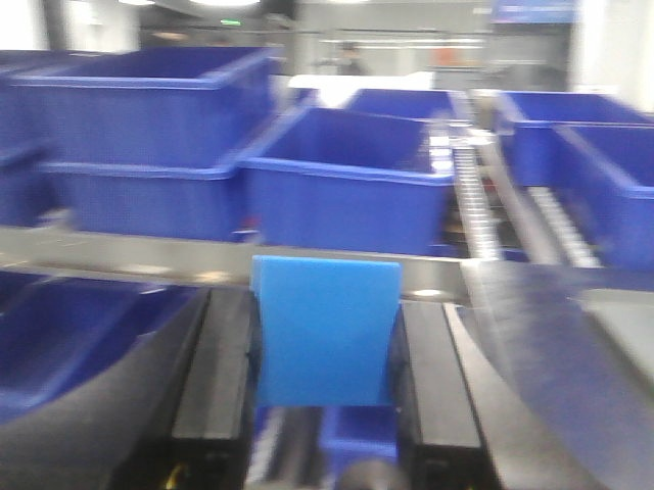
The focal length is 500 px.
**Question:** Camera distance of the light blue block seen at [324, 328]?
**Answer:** ~117 mm

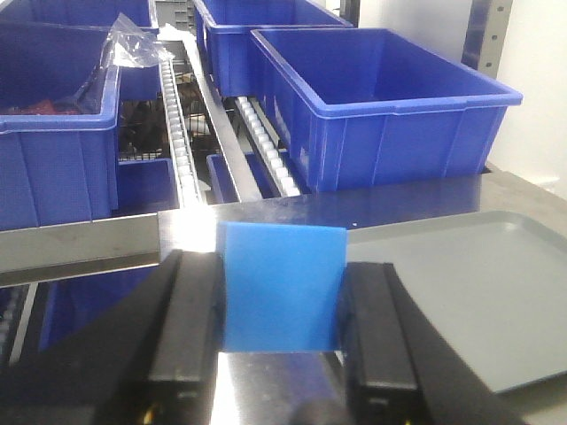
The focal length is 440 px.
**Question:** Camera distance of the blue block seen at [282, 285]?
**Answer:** ~117 mm

